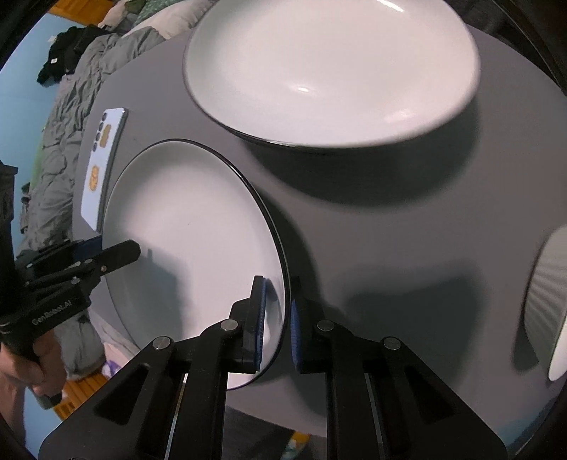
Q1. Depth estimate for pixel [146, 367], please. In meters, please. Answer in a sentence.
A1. The z-distance from the camera to pixel [146, 367] is 0.053 meters.

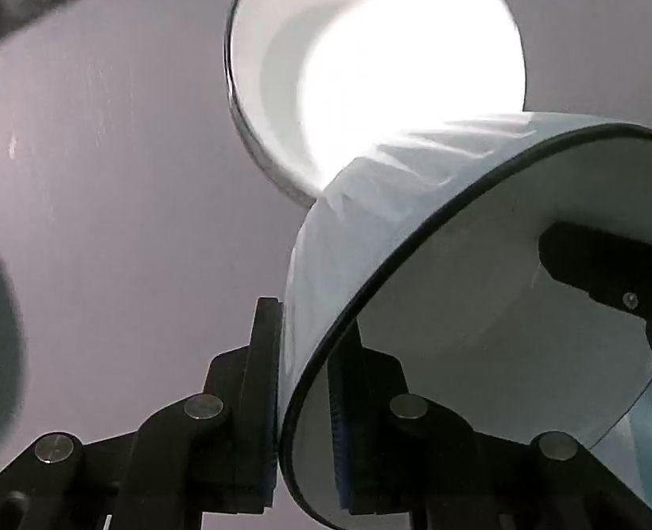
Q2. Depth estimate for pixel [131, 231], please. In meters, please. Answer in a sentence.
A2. The z-distance from the camera to pixel [131, 231] is 0.206 meters.

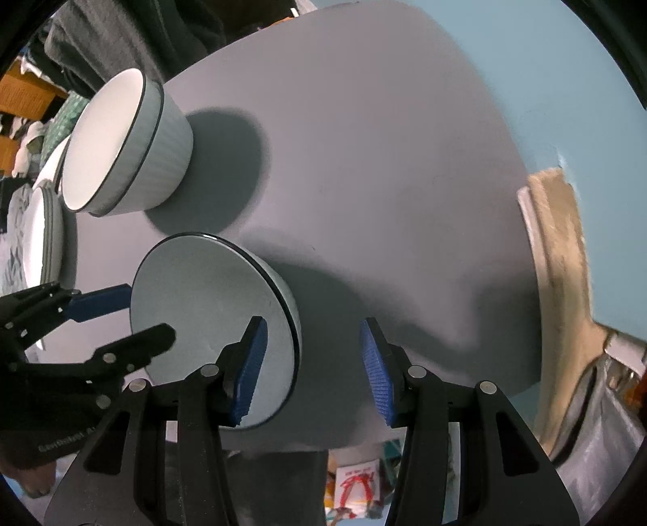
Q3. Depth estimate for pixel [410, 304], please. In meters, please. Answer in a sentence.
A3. The z-distance from the camera to pixel [410, 304] is 0.142 meters.

